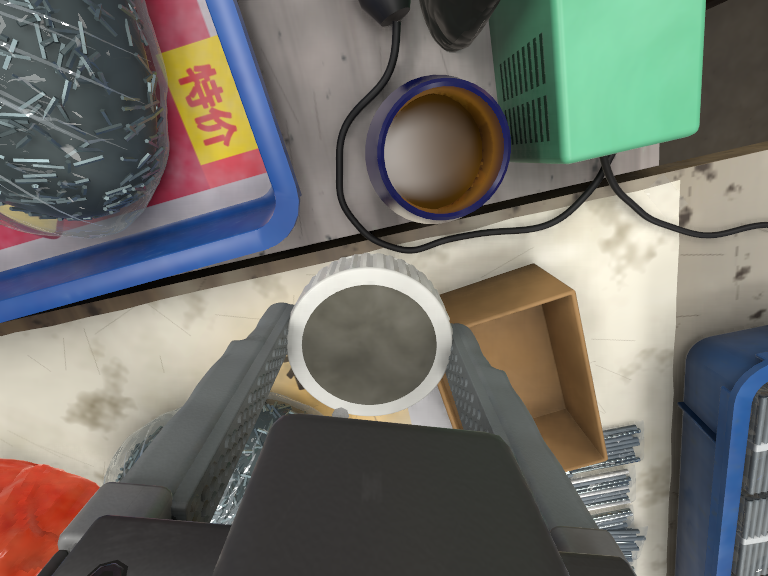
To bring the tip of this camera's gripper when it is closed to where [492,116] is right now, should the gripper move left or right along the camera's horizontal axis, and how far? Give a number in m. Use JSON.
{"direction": "right", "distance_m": 0.053}

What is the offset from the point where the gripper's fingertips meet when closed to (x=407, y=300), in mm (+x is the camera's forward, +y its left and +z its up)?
(-24, -15, 14)

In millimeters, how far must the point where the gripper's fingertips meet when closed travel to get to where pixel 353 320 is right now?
23

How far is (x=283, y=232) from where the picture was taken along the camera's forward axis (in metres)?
0.198

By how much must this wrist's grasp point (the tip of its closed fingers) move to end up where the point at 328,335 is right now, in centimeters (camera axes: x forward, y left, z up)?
(-2.0, 1.6, 0.0)

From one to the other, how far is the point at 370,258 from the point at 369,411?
6.5cm

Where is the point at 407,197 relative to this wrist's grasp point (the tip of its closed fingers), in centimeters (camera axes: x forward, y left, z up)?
(5.6, -2.0, 7.3)

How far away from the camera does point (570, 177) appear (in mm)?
255

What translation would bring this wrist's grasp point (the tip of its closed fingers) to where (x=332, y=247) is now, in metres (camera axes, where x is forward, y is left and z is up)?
(0.103, 0.031, 0.048)

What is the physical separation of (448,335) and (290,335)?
0.063m

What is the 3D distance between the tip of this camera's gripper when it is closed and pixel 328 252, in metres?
0.116

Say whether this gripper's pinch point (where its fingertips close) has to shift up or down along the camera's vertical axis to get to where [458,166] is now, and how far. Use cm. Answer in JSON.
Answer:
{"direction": "up", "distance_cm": 9.0}

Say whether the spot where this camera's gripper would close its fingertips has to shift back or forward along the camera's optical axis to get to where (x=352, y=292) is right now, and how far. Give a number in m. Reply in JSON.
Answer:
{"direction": "back", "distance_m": 0.026}

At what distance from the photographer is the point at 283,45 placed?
227 mm

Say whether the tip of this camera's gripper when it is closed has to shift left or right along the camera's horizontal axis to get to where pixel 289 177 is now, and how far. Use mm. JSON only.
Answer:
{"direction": "left", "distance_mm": 41}

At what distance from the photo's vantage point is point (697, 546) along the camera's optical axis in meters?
0.329

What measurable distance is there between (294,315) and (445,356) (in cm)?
6.3

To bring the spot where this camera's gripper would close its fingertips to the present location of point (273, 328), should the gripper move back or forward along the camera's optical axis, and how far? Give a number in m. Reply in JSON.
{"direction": "back", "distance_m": 0.029}

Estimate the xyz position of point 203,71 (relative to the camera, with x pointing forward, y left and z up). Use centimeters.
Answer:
(22.7, 11.0, 13.1)

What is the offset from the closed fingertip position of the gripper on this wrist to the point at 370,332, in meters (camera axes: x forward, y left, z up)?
(-0.020, -0.001, 0.001)
